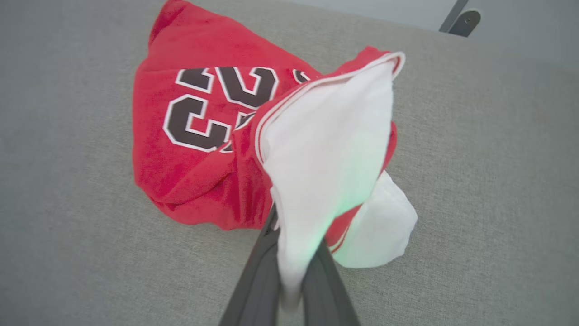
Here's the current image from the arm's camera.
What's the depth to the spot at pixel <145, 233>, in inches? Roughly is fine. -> 8 inches
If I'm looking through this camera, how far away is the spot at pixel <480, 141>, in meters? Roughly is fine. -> 0.22 meters
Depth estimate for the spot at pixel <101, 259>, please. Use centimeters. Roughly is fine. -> 19 centimeters
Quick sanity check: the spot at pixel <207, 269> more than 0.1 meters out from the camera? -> Yes
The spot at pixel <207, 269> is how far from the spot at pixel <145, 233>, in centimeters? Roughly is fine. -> 7 centimeters
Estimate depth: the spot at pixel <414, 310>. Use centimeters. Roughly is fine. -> 17 centimeters
